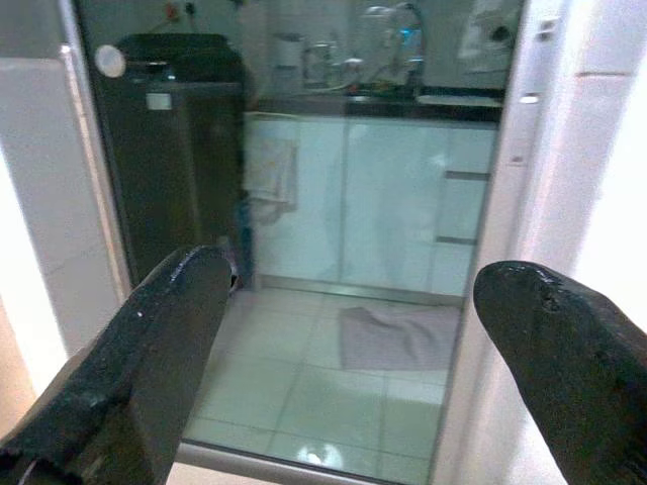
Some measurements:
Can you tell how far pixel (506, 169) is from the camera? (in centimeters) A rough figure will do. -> Maybe 50 centimeters.
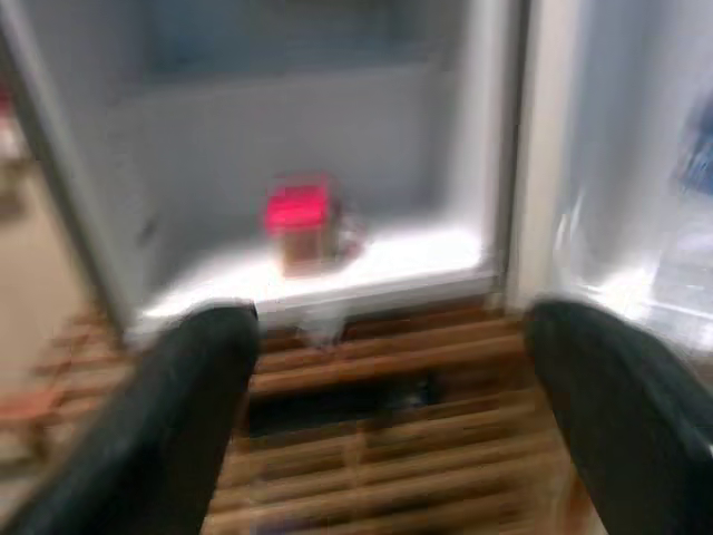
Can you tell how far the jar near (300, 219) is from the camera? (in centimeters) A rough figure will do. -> Maybe 44 centimeters.
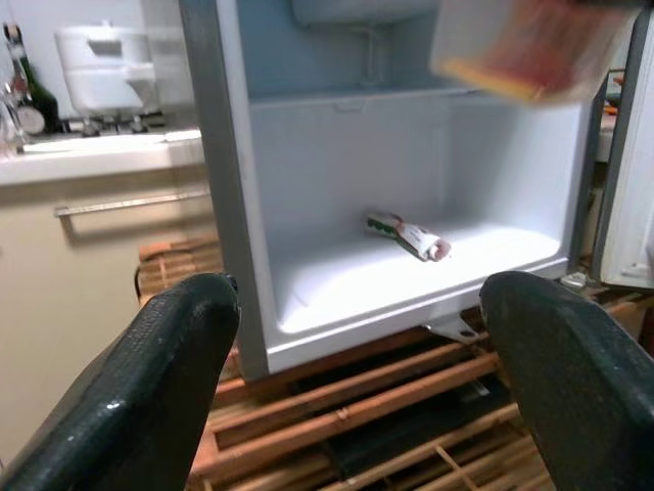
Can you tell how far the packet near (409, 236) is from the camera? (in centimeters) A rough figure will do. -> Maybe 51 centimeters.
